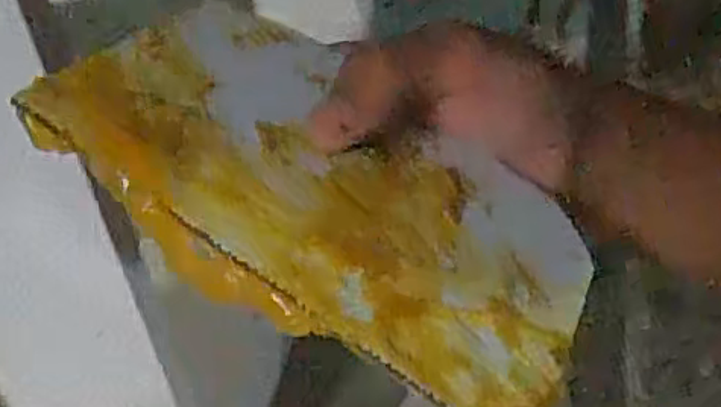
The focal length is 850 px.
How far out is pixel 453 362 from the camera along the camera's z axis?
0.211 m

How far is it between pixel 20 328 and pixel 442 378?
0.341 metres

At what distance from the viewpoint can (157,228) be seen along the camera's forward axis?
206 mm

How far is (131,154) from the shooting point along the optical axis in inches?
8.25

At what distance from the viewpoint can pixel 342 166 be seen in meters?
0.247

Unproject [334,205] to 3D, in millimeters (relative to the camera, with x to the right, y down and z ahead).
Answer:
(-7, 1, 232)

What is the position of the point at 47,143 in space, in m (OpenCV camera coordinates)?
(-0.078, -0.015, 0.208)

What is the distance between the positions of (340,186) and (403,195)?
0.020 m

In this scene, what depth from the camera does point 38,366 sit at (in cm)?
49.2

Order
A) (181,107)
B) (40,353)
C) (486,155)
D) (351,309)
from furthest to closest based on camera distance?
(40,353), (486,155), (181,107), (351,309)

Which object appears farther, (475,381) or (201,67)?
(201,67)

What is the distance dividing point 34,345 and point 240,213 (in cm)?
32.0

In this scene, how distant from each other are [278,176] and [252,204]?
0.056 ft

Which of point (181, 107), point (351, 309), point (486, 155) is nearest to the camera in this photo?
point (351, 309)

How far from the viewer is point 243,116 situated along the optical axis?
247 millimetres

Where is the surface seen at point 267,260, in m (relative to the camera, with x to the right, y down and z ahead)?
(-0.023, 0.014, 0.206)

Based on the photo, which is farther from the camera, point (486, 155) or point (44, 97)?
point (486, 155)

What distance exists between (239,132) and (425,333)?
0.079m

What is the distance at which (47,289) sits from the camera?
0.454m

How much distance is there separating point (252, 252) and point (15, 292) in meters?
0.295

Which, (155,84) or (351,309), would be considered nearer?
(351,309)

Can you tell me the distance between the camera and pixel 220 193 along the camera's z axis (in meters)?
0.216

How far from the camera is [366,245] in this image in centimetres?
22.6
